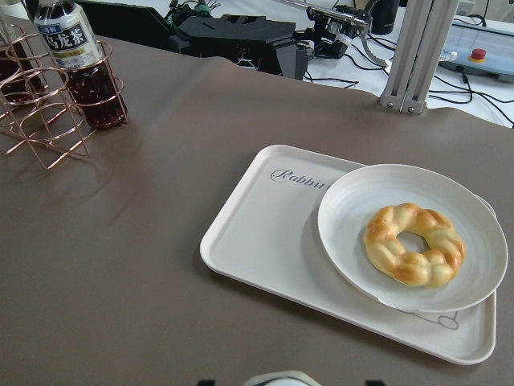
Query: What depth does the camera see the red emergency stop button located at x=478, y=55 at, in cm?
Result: 82.6
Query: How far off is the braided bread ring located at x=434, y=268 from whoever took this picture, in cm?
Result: 37.0
